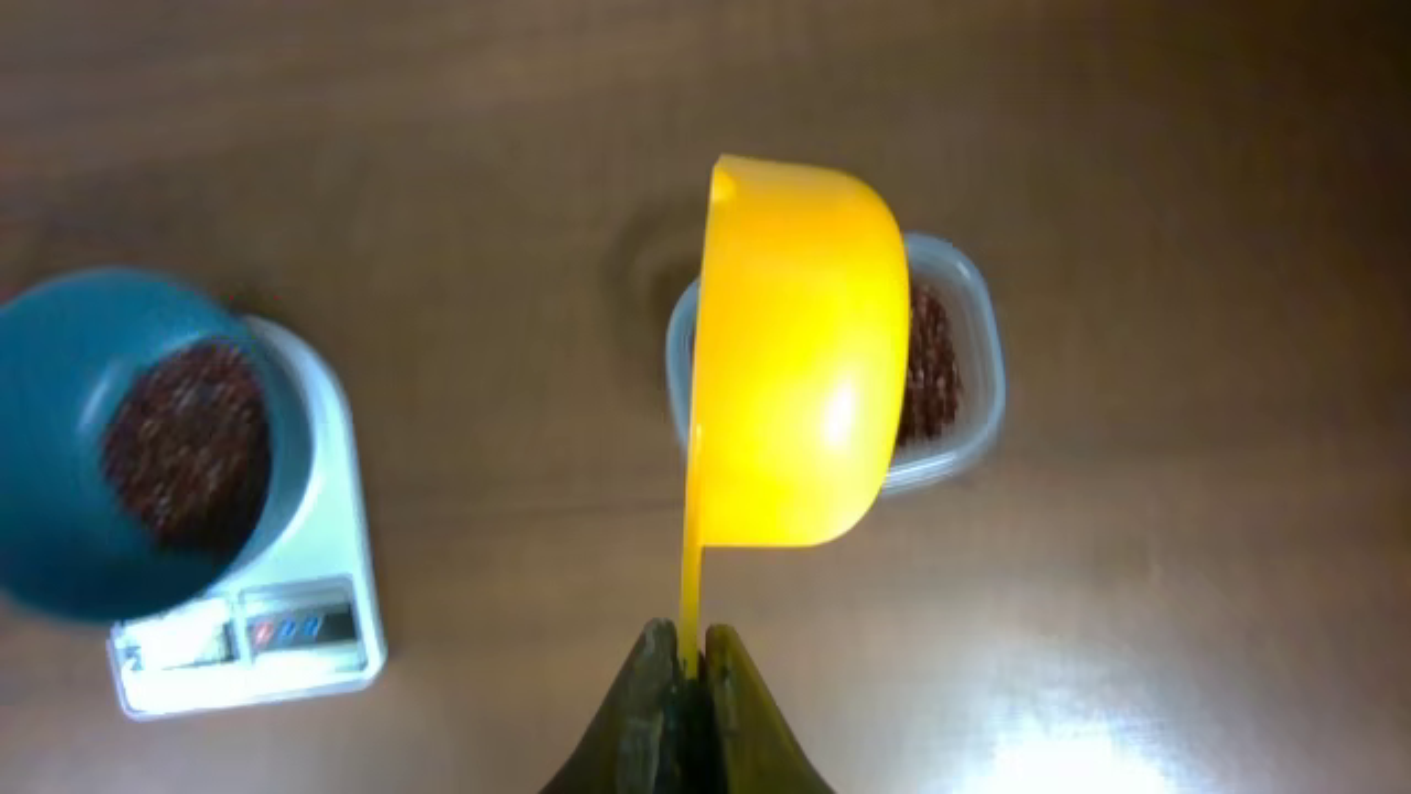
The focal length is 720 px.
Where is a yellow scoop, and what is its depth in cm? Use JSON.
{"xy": [801, 320], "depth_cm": 9.8}
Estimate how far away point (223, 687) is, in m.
0.41
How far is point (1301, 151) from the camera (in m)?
0.42
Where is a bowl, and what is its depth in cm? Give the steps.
Position in the image: (104, 318)
Edges: (156, 276), (156, 612)
Size in pixels = 612 - 276 = 336 px
Actual size ≈ 16.2 cm
Depth = focal length × actual size / size in pixels = 720 × 16.2 / 336 = 34.7 cm
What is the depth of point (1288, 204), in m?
0.42
